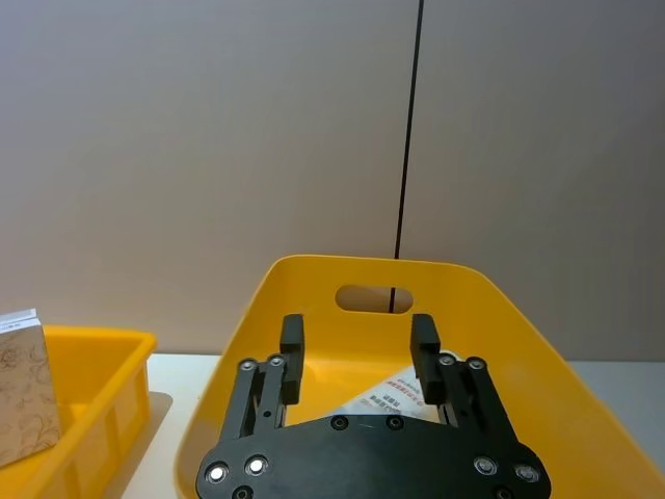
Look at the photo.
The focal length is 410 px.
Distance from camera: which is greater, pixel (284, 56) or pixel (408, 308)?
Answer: I think pixel (408, 308).
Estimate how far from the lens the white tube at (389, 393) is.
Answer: Looks like 34.4 cm.
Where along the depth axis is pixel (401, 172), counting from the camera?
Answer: It's roughly 39.9 cm from the lens.
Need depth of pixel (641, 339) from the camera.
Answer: 46.7 cm.
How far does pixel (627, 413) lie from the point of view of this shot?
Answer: It's 39.2 cm away.
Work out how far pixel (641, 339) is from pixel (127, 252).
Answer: Around 57.5 cm.
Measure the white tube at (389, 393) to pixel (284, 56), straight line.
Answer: Close to 30.8 cm.
